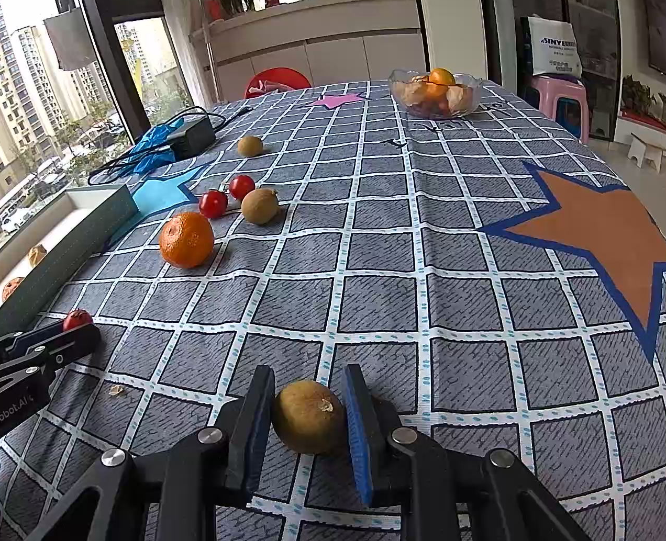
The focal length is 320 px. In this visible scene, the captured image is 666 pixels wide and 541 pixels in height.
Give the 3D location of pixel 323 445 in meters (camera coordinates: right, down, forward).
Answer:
(-0.002, 0.058, 0.096)

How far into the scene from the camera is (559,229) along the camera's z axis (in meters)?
0.173

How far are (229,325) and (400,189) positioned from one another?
0.152m

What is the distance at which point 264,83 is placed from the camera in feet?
3.911

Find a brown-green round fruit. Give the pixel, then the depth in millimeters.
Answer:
(309, 416), 97 millimeters

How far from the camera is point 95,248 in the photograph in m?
0.255

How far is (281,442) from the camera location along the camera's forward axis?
11.0cm

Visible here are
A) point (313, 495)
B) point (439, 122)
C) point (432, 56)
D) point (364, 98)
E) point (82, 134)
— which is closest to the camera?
point (313, 495)

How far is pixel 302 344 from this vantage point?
143 mm

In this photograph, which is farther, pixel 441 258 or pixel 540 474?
pixel 441 258

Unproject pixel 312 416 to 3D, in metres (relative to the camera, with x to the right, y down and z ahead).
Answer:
(-0.006, 0.047, 0.097)

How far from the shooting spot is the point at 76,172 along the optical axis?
3.246 ft

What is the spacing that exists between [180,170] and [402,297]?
1.099ft

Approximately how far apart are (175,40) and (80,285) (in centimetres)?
174.0

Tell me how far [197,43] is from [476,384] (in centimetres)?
181.2

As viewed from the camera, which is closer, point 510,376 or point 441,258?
point 510,376

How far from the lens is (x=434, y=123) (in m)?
0.335

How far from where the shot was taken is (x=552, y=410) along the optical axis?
0.324ft
